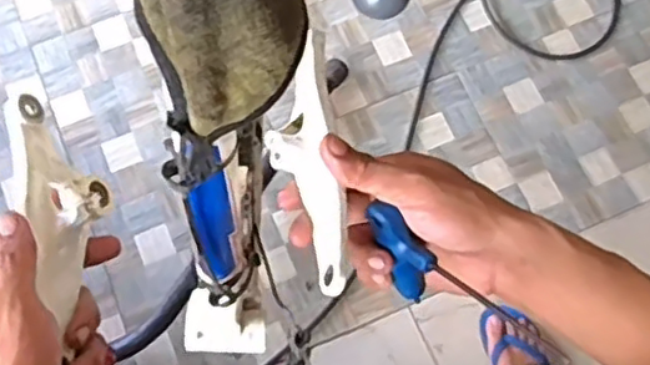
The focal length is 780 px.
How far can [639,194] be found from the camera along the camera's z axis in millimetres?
1510

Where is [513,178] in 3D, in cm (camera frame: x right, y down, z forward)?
(37.2, -0.8, 153.5)

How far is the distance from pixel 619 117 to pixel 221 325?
1139 millimetres

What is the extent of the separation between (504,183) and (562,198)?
0.112m

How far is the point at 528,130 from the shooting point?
1.550 m

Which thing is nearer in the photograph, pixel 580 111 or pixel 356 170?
pixel 356 170

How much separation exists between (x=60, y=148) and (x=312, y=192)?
46.72 inches

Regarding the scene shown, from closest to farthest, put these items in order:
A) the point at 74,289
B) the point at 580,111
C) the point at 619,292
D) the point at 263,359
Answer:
the point at 619,292 → the point at 74,289 → the point at 263,359 → the point at 580,111

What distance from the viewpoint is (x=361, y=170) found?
1.515 feet

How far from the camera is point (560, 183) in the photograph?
1.521 m

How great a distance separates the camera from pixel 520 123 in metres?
1.553

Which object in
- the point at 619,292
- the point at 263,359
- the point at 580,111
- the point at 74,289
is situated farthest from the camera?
the point at 580,111

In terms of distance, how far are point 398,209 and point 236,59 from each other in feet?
0.595

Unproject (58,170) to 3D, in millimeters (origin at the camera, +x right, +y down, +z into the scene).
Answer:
(-170, -8, 497)

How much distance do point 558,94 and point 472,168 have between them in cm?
24.0

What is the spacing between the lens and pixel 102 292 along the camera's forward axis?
4.692 ft

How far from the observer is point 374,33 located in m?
1.599

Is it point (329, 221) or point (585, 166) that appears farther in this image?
point (585, 166)

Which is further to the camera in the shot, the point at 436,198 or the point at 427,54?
the point at 427,54

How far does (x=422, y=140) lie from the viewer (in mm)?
1546

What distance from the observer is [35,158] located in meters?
0.479

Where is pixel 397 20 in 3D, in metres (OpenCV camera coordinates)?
(0.153, -0.343, 1.631)

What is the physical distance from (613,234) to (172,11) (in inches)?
53.78
